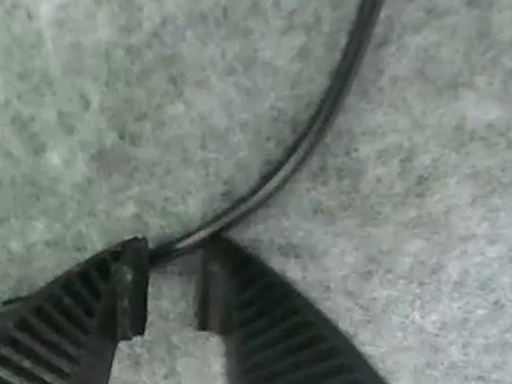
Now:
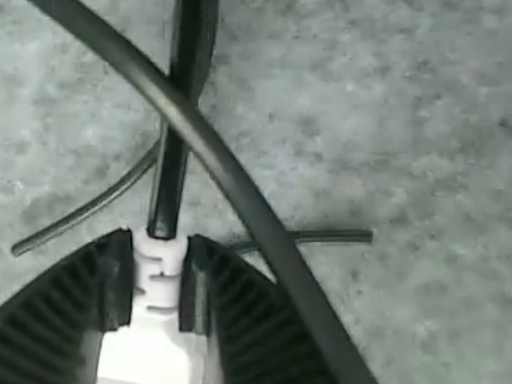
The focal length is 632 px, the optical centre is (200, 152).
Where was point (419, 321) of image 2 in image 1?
out of view
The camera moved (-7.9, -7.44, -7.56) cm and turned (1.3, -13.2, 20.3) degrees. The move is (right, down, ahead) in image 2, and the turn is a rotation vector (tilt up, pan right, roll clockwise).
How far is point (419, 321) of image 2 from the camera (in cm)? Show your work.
In image 1: out of view, so can't triangulate
Depth ≈ 17.8 cm
